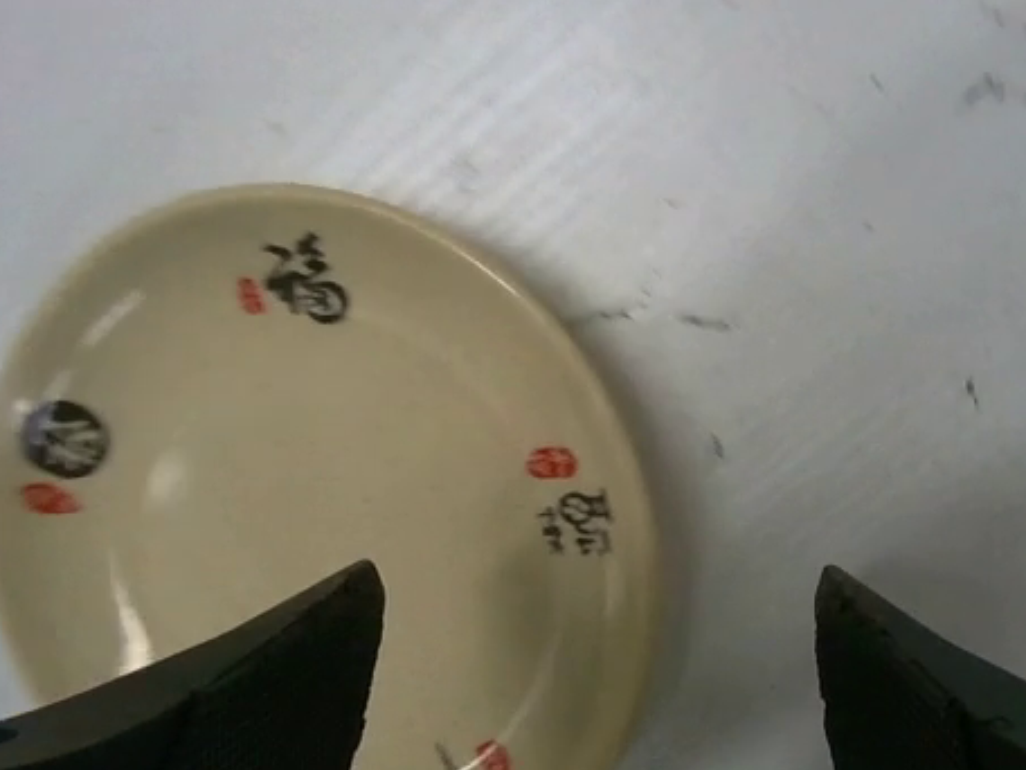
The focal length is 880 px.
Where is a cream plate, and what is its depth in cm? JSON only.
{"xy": [293, 523], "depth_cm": 19.1}
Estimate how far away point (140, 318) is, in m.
0.186
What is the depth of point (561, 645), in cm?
18.5
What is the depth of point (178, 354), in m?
0.187
